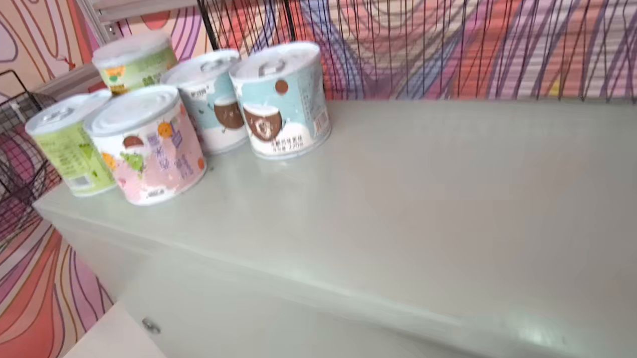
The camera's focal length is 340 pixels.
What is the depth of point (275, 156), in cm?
28.2
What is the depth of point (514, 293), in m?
0.15
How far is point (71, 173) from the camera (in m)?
0.30
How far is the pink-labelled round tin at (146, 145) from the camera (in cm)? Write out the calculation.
Actual size ≈ 7.0 cm
Edge pixels: (107, 164), (192, 125)
Size in the image = √((192 − 107)² + (164 − 125)²) = 94 px
Depth = focal length × actual size ÷ size in the image = 340 × 7.0 ÷ 94 = 25.3 cm
